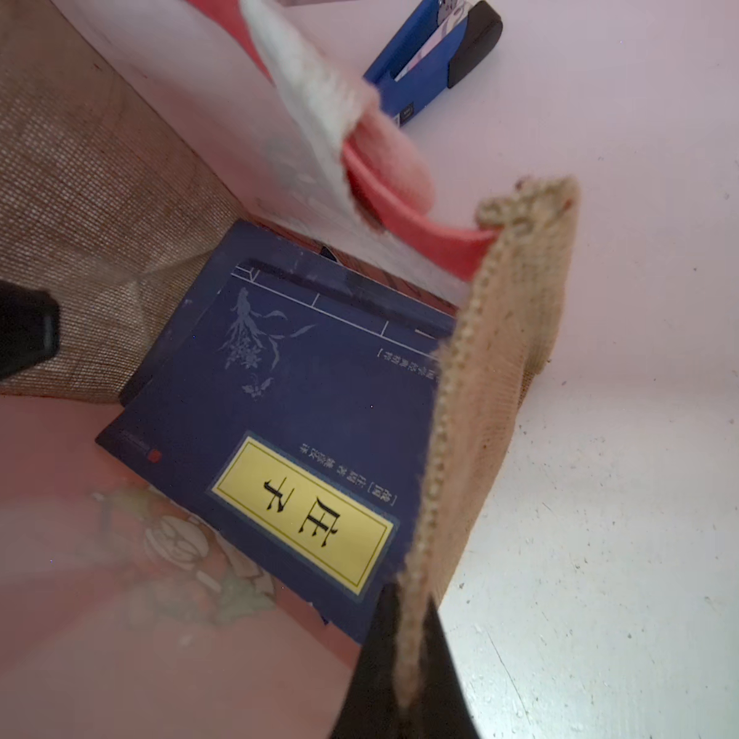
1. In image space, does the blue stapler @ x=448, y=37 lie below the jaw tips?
no
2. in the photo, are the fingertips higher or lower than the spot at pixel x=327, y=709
higher
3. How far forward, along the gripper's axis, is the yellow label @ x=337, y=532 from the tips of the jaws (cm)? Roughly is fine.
8 centimeters
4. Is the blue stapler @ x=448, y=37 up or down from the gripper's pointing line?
up
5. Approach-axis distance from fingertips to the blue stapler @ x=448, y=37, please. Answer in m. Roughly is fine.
0.37 meters
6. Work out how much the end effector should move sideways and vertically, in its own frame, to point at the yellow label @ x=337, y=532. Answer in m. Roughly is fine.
0.04 meters left, then 0.07 meters down
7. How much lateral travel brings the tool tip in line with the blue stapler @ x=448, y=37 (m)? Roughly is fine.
0.03 meters right
